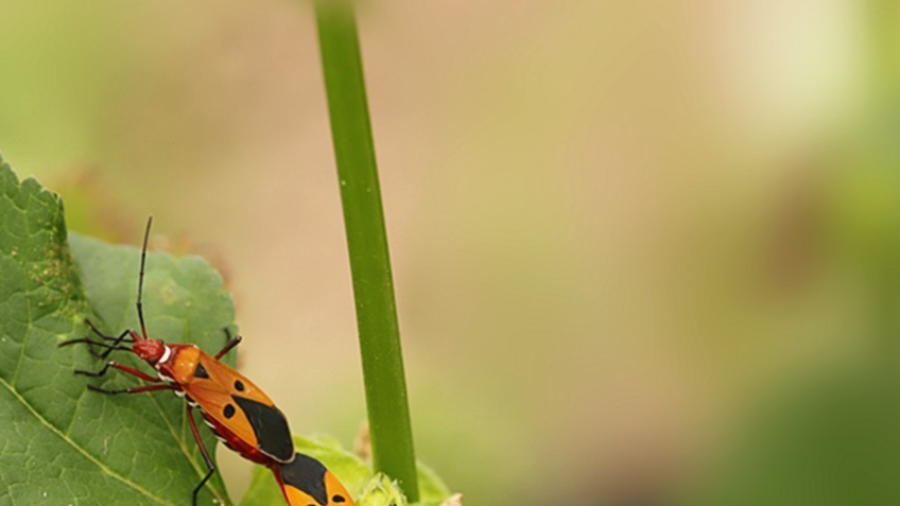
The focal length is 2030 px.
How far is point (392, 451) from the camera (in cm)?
13.2
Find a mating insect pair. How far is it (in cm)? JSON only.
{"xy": [259, 447], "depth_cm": 13.8}
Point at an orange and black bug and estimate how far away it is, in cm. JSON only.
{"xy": [196, 386], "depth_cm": 13.9}
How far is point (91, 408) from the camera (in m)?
0.13
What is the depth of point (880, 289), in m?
0.18
